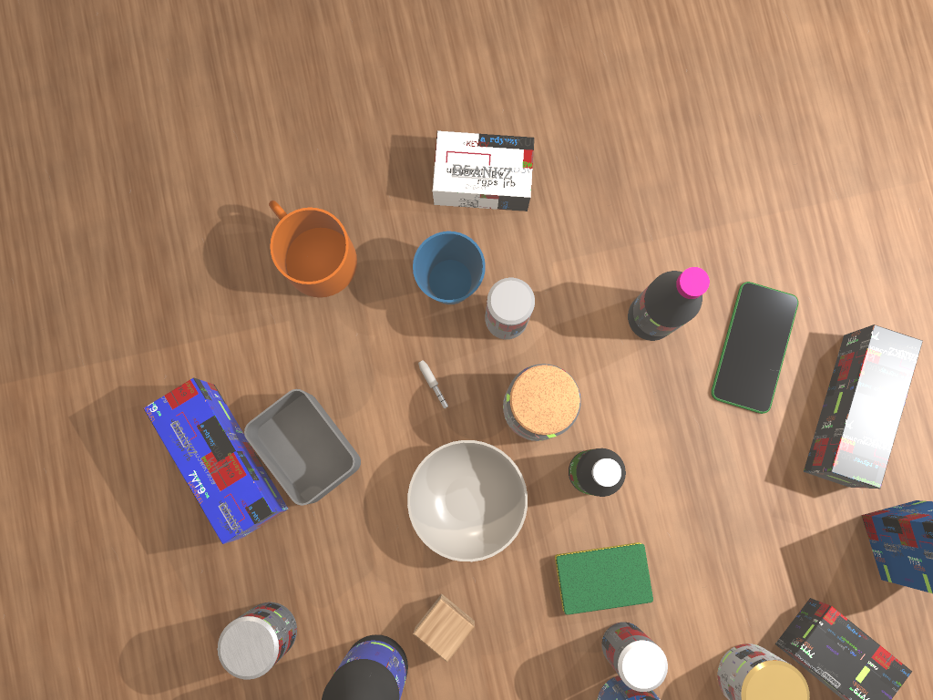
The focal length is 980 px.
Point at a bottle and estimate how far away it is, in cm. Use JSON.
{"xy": [597, 472], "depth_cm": 104.7}
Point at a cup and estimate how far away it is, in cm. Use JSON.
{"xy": [448, 267], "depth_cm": 121.9}
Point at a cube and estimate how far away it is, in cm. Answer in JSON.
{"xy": [444, 628], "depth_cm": 112.1}
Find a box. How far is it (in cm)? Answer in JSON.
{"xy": [483, 170], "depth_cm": 117.1}
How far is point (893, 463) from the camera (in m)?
1.19
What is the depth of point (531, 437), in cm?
110.4
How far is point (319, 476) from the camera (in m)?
1.19
